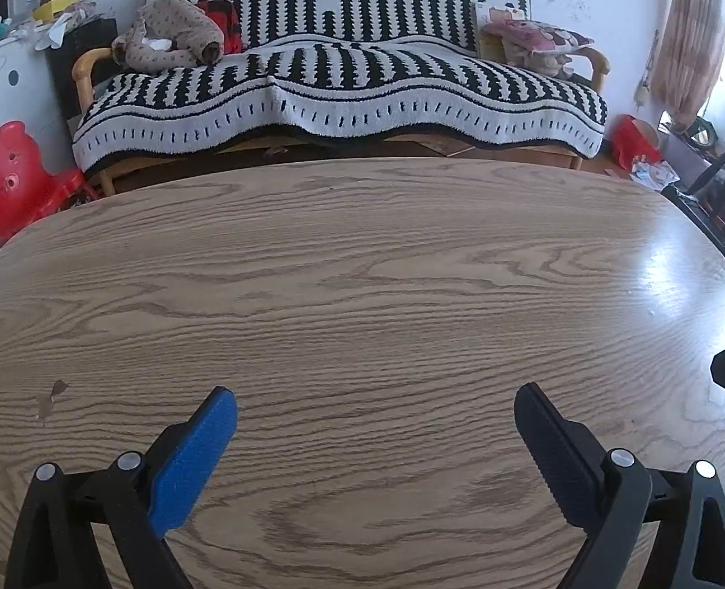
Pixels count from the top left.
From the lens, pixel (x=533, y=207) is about 13.9 inches away.
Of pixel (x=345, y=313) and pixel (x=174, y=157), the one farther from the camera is pixel (x=174, y=157).
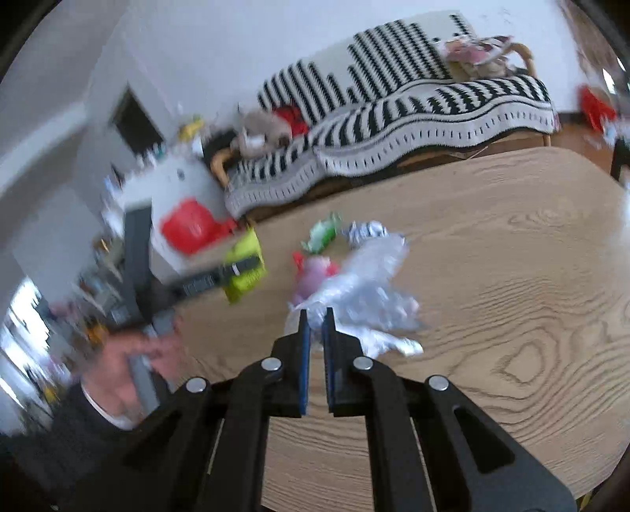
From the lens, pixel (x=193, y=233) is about 50.6 inches away.
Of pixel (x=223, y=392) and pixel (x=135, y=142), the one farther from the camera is pixel (x=135, y=142).
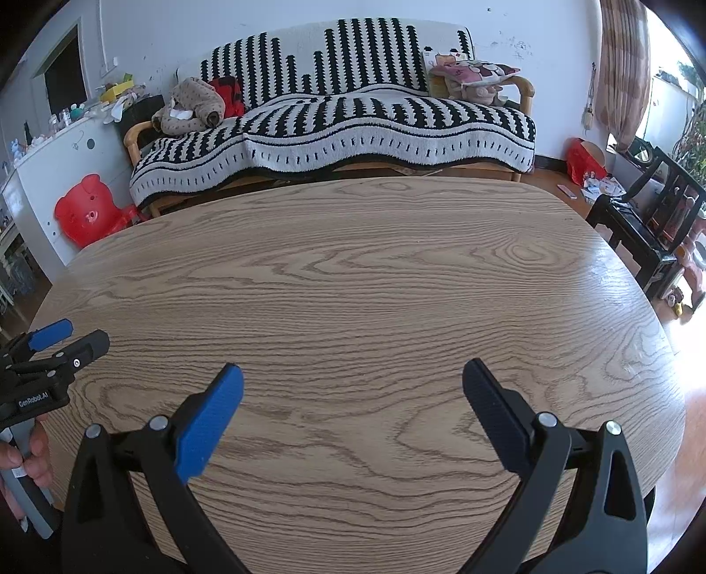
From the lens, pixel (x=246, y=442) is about 6.6 inches away.
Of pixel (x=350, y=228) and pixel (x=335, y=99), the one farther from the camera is pixel (x=335, y=99).
